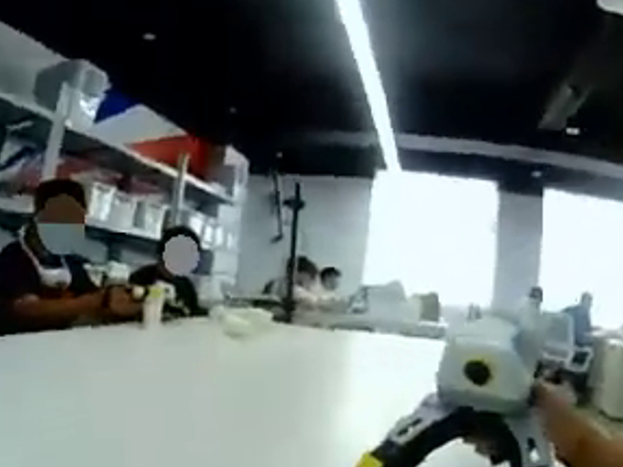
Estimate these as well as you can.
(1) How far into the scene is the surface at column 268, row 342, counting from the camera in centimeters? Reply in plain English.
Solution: Seen from the camera, the surface at column 268, row 342 lies at a depth of 130 cm.
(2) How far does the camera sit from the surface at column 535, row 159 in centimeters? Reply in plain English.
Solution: The range from the camera to the surface at column 535, row 159 is 500 cm.
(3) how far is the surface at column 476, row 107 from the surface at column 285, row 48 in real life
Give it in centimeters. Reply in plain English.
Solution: The actual distance between the surface at column 285, row 48 and the surface at column 476, row 107 is close to 210 cm.
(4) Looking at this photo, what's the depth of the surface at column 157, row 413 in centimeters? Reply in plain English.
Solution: Looking through the camera, the surface at column 157, row 413 is about 51 cm away.
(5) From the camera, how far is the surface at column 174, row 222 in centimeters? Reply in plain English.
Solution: In this image, the depth of the surface at column 174, row 222 is roughly 379 cm.
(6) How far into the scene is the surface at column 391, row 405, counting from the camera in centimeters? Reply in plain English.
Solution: The surface at column 391, row 405 appears at a camera distance of 67 cm.
